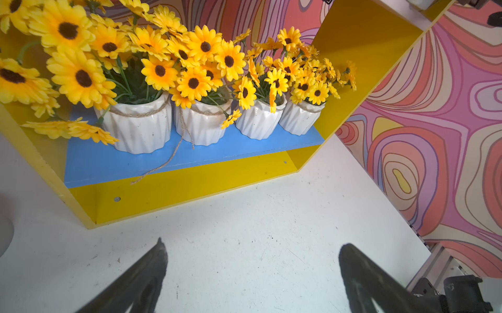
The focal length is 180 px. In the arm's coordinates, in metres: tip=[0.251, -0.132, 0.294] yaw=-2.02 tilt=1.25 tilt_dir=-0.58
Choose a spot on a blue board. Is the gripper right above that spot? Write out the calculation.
Blue board: at (96, 164)
Where the gripper would land: (190, 304)
Error right in the picture ≈ -0.164 m
Error up in the picture ≈ 0.119 m
Picture right, in the arm's axes = (cos(yaw), sin(yaw)) = (cos(-2.02), sin(-2.02)) = (-0.434, -0.901)
Picture up, in the arm's axes = (-sin(yaw), cos(yaw)) = (0.901, -0.434)
Move = error right × picture right + error up × picture up = -0.164 × (-0.434, -0.901) + 0.119 × (0.901, -0.434) = (0.178, 0.096) m
Goal = tip + move = (0.251, -0.132) + (0.178, 0.096) = (0.429, -0.036) m
Distance to move = √(0.178² + 0.096²) = 0.202 m
Lined up (within 0.02 m)? 0.202 ≥ 0.02, so no
